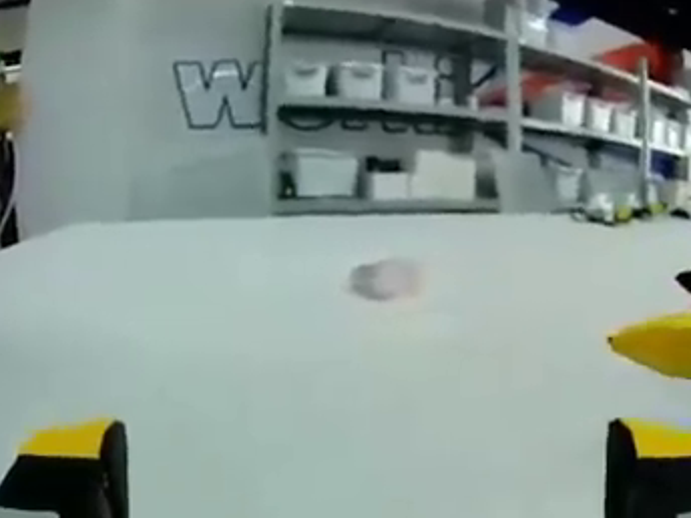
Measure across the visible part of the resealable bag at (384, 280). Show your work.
Real size ≈ 7.6 cm
Endpoints: (350, 286), (420, 274)
Size in pixels = sqrt((420 - 350)^2 + (286 - 274)^2) = 71 px
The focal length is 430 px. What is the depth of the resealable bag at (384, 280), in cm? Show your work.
Distance from the camera = focal length * real size / size in pixels = 430 * 7.6 / 71 = 46.0 cm
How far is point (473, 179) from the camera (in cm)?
278.0
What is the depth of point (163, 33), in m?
2.400
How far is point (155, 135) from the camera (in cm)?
250.7
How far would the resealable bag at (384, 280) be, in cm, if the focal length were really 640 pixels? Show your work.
Distance from the camera = focal length * real size / size in pixels = 640 * 7.6 / 71 = 68.5 cm
